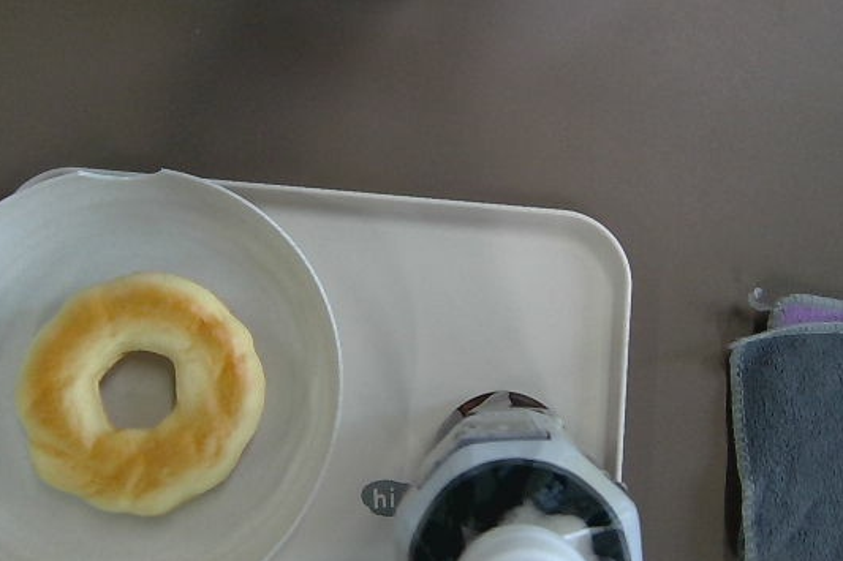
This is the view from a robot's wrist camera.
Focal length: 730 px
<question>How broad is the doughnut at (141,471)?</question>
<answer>about 10 cm</answer>
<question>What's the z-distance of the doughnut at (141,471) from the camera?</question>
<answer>about 31 cm</answer>
